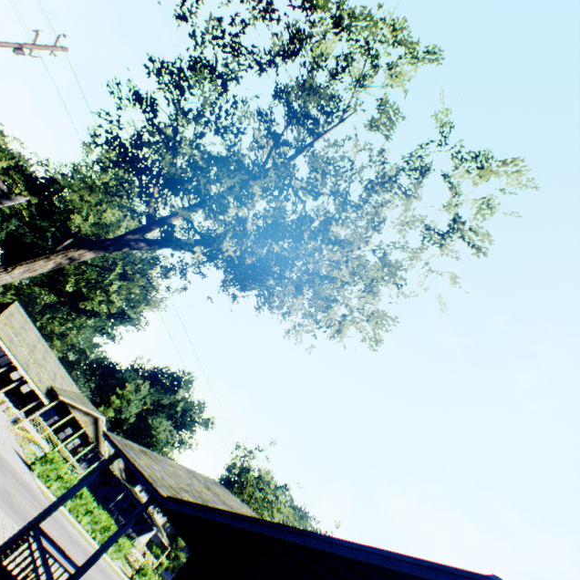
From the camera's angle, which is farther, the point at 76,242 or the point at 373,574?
the point at 76,242

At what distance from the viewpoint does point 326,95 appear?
10334mm

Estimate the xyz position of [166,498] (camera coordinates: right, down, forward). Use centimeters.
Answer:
(-295, 496, 695)

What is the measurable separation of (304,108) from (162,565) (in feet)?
289

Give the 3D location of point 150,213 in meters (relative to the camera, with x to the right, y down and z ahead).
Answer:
(-4.62, -2.54, 9.66)

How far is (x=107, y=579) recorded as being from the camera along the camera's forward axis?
22.9 meters

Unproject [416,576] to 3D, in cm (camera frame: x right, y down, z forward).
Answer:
(203, 461, 471)

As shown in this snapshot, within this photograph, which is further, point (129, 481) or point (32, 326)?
point (129, 481)

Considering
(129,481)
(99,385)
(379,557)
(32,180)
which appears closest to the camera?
(379,557)

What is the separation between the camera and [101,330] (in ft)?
208

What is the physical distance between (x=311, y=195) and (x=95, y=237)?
31.4 metres

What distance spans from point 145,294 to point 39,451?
3574cm

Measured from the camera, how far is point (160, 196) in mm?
9013

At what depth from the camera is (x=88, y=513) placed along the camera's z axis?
27.6 m

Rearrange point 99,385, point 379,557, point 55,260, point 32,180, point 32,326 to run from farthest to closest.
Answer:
point 99,385 → point 32,180 → point 32,326 → point 55,260 → point 379,557

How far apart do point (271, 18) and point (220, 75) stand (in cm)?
181

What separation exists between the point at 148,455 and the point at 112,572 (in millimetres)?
27640

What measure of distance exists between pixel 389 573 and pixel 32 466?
3188 cm

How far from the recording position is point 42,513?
8.19 meters

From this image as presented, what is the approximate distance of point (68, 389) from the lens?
1561 inches

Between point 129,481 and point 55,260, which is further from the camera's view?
point 129,481

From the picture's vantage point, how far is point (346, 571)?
211 inches

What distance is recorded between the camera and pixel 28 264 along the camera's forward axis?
25.3 feet
